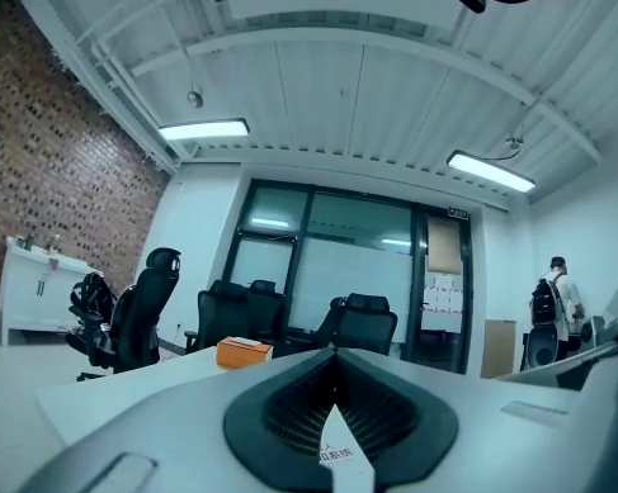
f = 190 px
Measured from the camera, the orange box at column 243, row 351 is 1.6ft away.
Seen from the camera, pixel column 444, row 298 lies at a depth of 7.1ft.
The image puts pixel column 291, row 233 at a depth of 8.5ft.
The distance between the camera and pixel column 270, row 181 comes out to 9.4ft.
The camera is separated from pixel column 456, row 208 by 7.8ft.
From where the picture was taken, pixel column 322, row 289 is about 7.7ft away.
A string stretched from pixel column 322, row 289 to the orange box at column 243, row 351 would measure 6.3ft.
